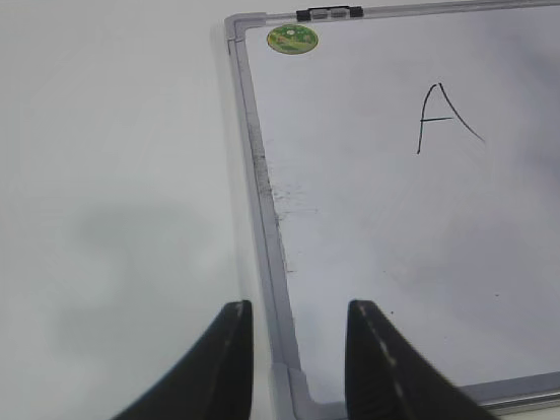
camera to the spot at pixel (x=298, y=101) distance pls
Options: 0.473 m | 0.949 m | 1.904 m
0.473 m

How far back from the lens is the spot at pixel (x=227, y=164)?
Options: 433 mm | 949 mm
433 mm

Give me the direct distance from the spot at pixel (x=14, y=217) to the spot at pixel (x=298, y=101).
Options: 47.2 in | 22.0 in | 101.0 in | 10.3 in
10.3 in

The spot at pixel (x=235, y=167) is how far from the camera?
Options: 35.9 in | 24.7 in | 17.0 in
17.0 in

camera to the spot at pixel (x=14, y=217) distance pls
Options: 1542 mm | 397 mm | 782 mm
397 mm

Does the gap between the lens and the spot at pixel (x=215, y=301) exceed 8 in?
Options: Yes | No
Yes

